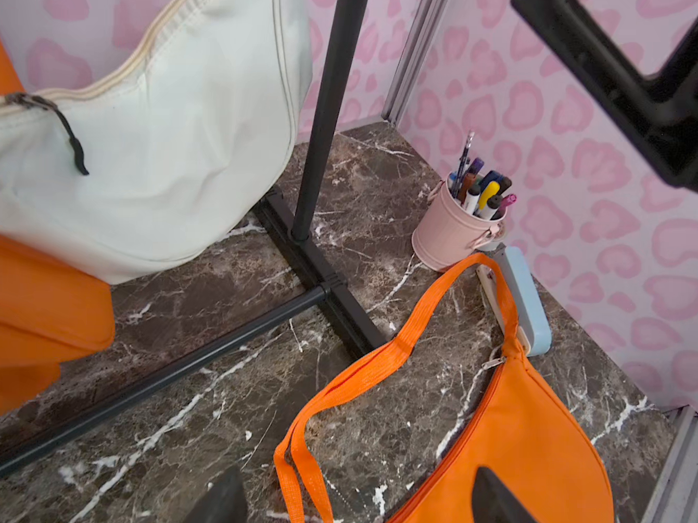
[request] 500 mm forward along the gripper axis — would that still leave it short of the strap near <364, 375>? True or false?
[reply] False.
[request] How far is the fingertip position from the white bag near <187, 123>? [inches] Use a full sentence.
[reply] The gap from the gripper tips to the white bag near <187, 123> is around 10.1 in.
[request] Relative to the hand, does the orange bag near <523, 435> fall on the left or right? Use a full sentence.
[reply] To line up with the orange bag near <523, 435>, the gripper must shift right.
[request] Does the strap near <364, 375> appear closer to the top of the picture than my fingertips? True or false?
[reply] True.
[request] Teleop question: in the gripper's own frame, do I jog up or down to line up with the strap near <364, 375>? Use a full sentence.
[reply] For pointing at the strap near <364, 375>, the required vertical shift in the end effector's frame is down.
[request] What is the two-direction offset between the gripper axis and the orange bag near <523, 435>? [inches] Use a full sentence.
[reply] In the gripper frame, pointing the fingers straight at the orange bag near <523, 435> calls for a shift of 7.6 in to the right and 9.6 in down.
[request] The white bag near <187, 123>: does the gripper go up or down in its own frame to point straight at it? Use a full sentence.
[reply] In the gripper frame, the vertical direction toward the white bag near <187, 123> is up.
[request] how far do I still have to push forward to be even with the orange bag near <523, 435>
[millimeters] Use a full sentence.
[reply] The along-axis distance from the fingertips to the orange bag near <523, 435> works out to 230 mm.
